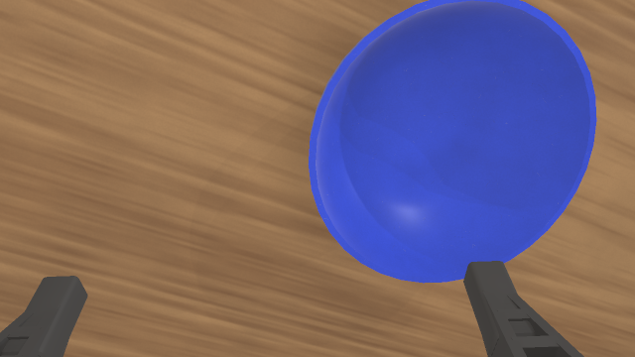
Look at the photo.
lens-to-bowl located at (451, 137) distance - 24.1 cm
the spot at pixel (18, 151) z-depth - 21.4 cm
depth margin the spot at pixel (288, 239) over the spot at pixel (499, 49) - 3.9 cm
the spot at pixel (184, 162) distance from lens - 22.8 cm
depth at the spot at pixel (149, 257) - 24.3 cm
